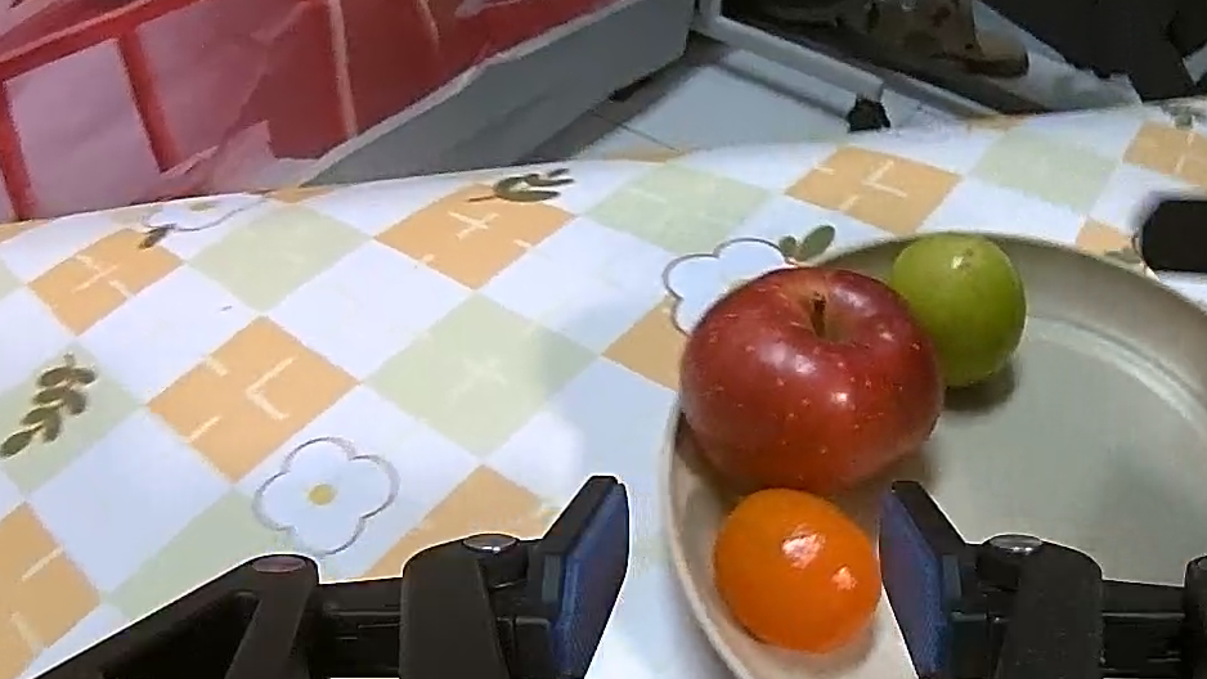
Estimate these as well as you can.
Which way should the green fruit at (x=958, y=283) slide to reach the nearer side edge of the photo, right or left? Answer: Right.
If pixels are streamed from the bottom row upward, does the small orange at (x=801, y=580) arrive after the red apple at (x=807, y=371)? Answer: No.
